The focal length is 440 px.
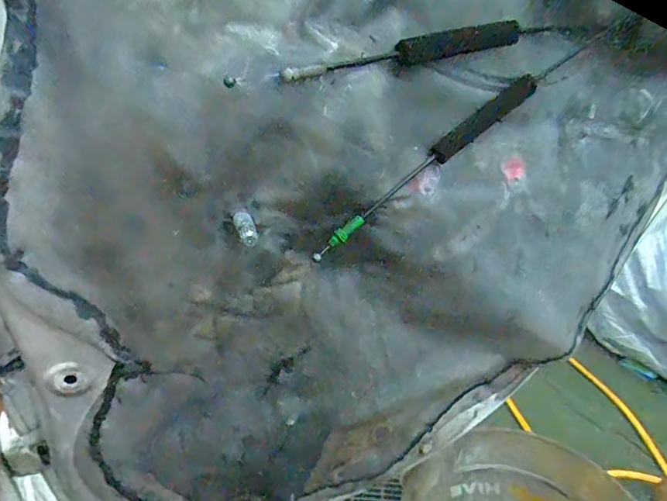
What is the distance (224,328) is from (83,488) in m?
0.202

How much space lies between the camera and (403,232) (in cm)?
35.2

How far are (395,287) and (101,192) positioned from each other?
0.242m

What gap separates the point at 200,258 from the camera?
1.046ft

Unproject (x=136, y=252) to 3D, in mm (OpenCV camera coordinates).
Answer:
(-134, 1, 301)

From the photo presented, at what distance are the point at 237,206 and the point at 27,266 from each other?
137 millimetres

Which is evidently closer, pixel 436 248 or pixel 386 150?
pixel 386 150

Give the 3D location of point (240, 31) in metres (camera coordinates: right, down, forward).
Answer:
(-0.056, -0.132, 0.266)

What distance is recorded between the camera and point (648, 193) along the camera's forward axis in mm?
441

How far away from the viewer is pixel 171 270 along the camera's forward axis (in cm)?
31.5

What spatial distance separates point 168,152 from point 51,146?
0.065 meters

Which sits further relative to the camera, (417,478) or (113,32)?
(417,478)

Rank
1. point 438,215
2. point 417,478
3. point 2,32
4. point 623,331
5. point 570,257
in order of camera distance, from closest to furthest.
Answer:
point 2,32
point 438,215
point 570,257
point 417,478
point 623,331

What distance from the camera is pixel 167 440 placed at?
388 mm

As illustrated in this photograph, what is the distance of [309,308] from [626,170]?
1.087 feet

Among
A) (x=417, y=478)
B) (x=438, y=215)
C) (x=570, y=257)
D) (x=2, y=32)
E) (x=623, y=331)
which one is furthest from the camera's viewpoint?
(x=623, y=331)

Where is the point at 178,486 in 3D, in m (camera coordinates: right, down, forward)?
(-0.148, 0.226, 0.422)

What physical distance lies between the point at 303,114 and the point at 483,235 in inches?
7.37

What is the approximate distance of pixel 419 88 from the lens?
321 mm

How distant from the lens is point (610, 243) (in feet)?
1.454

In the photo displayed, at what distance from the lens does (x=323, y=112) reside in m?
0.286

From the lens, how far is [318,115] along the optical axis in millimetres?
286
